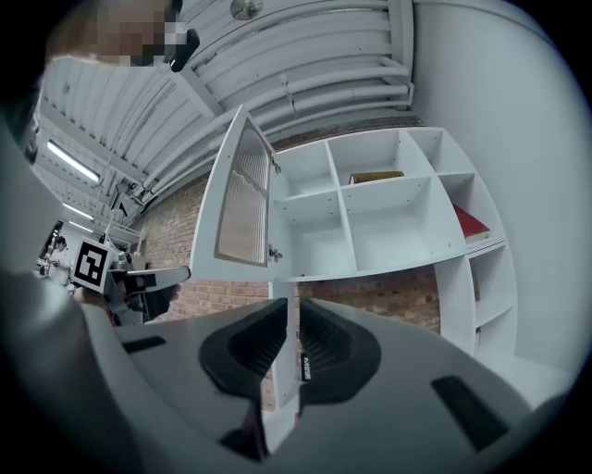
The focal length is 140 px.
The door at pixel <241, 209> lies at roughly 378 millimeters from the camera.
The camera depth at the spot at pixel <355, 194> is 540 millimeters.
Of the spot at pixel <351, 107> and the open shelves at pixel <370, 231>, the lower depth value goes to the open shelves at pixel <370, 231>.
The range from the camera to the spot at pixel <267, 163> is 586 millimeters.
Seen from the camera, the spot at pixel <177, 157> lies at a depth of 1197 millimeters.
